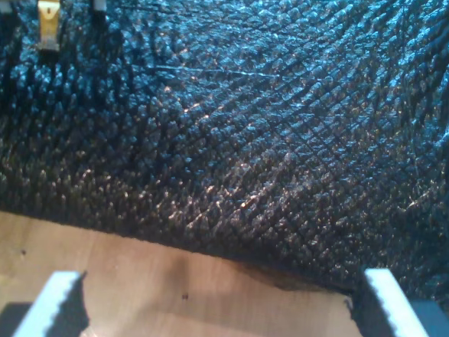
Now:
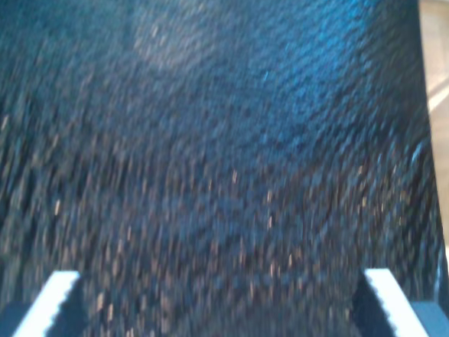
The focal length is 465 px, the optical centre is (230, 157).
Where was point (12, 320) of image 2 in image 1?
on the gripper
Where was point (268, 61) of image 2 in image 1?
out of view
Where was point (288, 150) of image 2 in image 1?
out of view
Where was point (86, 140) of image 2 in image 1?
out of view
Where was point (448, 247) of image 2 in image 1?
out of view
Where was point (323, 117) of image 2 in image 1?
out of view
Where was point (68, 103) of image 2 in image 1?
out of view
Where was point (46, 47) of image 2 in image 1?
out of view
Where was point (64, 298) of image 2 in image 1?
on the gripper
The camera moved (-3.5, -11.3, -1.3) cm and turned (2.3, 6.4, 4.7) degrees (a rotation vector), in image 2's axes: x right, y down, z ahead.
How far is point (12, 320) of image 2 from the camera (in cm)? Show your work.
Match in image 1: it moves with the camera, so can't triangulate
Estimated depth: about 10.9 cm
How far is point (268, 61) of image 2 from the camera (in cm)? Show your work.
Match in image 1: out of view, so can't triangulate
Estimated depth: about 37.1 cm
